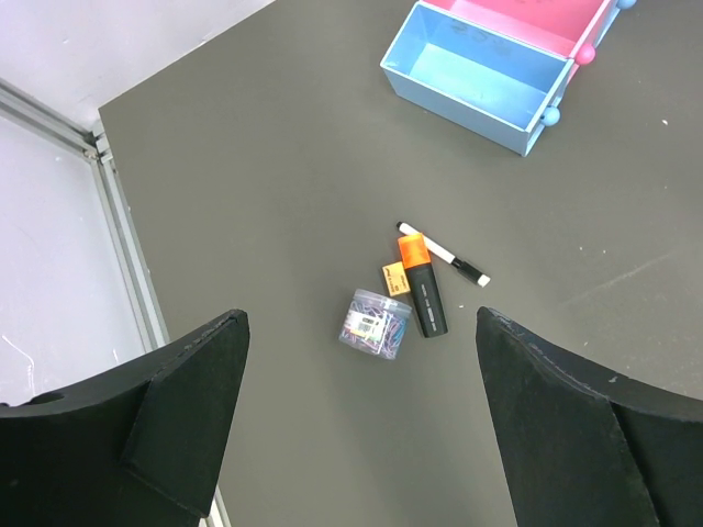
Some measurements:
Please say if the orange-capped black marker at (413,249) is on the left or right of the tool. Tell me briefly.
My answer: right.
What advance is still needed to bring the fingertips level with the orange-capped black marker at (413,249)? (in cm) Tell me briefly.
Looks like 21.2 cm.
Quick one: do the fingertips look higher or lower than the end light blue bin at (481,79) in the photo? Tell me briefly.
The fingertips are lower in the photo.
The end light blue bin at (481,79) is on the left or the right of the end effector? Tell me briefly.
Right!
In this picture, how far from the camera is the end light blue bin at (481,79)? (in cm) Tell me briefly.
About 47.2 cm from the camera.
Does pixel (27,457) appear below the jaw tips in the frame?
Yes.
